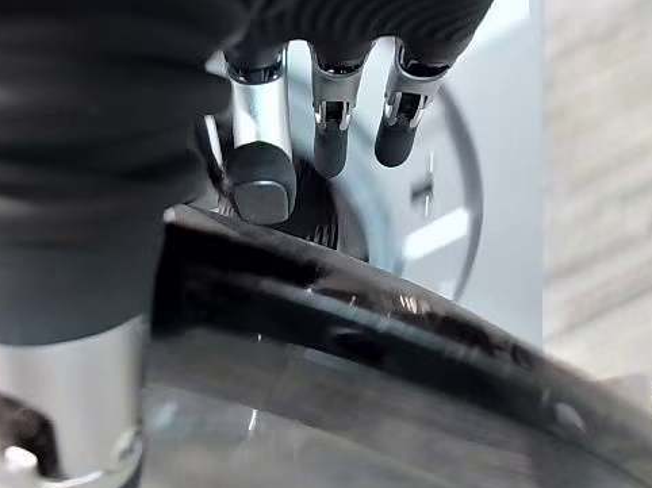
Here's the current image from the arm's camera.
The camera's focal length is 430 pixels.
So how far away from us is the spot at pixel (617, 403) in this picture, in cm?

approximately 13.3 centimeters

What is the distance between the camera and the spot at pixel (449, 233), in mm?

approximately 344 millimeters

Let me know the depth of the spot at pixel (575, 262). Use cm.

approximately 64.3 centimeters

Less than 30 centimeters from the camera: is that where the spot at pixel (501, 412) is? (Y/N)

Y

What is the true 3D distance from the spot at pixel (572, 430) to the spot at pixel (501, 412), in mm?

approximately 22 millimeters

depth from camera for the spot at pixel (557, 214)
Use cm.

approximately 70.9 centimeters

